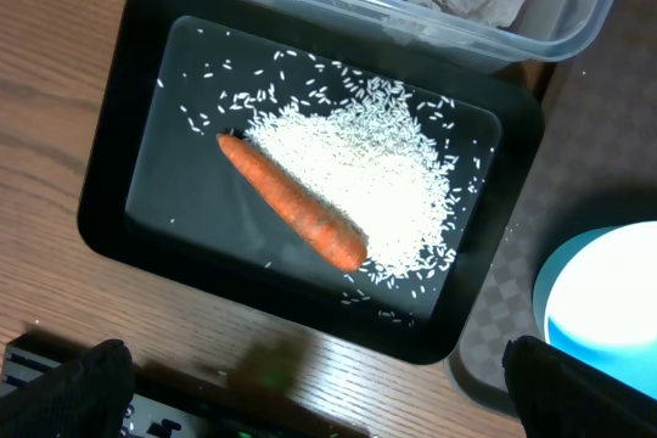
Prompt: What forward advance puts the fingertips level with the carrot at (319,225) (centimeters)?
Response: About 17cm along the axis.

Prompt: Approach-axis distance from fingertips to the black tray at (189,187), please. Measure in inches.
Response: Approx. 8in.

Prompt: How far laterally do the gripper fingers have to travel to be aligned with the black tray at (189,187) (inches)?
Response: Approximately 4in to the left.

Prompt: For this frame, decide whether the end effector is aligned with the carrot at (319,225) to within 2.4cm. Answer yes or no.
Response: no

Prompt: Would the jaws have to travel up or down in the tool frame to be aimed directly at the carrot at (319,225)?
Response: It's down in the gripper's frame.

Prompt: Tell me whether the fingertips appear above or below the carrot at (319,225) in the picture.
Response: The fingertips appear below the carrot at (319,225) in the picture.

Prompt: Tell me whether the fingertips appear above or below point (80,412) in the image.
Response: The fingertips appear above point (80,412) in the image.

